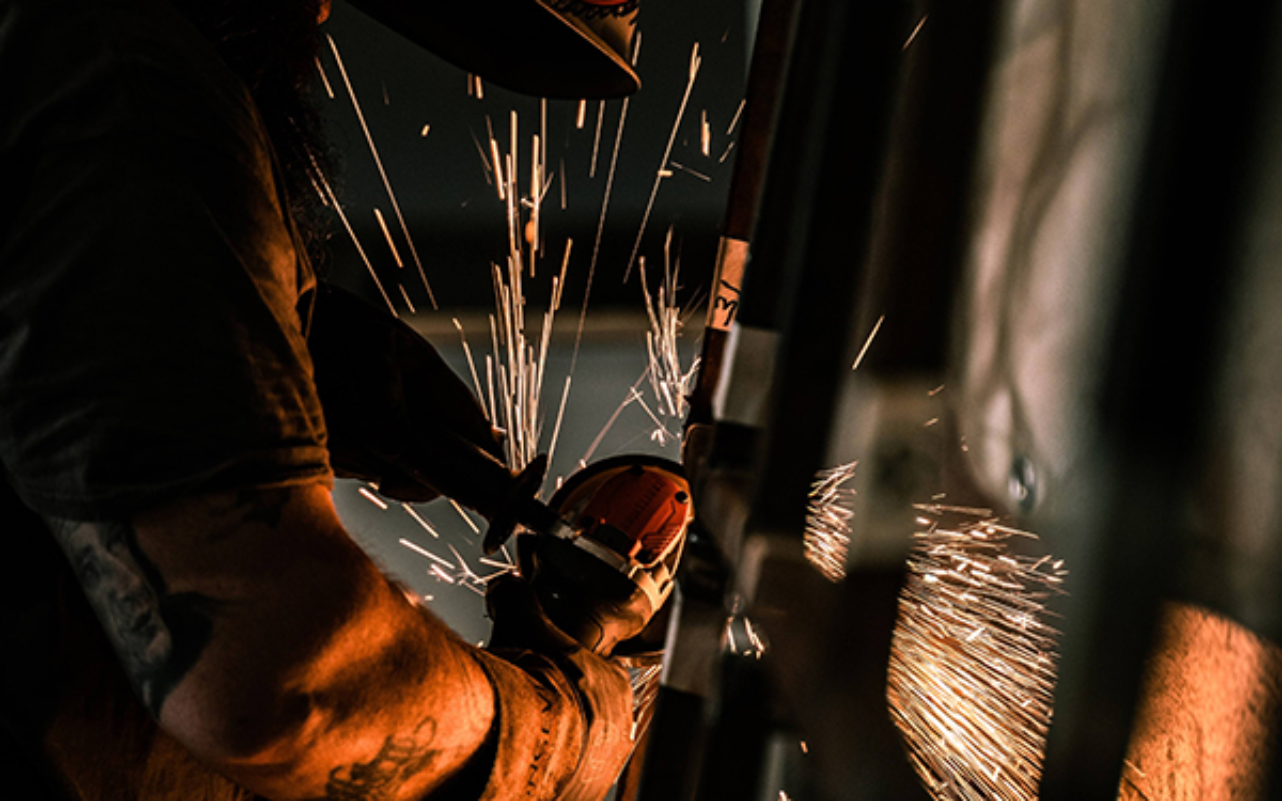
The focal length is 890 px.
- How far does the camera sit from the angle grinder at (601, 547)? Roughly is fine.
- 67 cm
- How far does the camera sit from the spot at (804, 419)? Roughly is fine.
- 34 cm
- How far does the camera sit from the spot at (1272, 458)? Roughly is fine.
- 24 cm
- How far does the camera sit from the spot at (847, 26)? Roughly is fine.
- 32 cm
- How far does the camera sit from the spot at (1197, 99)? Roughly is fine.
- 26 cm
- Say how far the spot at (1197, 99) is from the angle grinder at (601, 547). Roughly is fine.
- 49 cm
